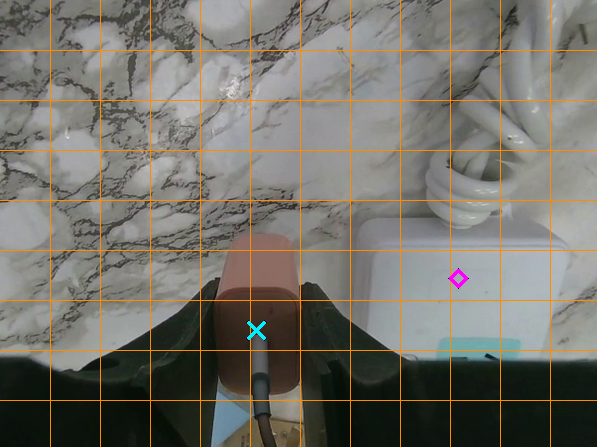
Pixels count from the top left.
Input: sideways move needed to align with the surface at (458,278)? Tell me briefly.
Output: 75 millimeters right to line up with the surface at (458,278).
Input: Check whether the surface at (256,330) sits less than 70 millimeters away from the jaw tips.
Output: yes
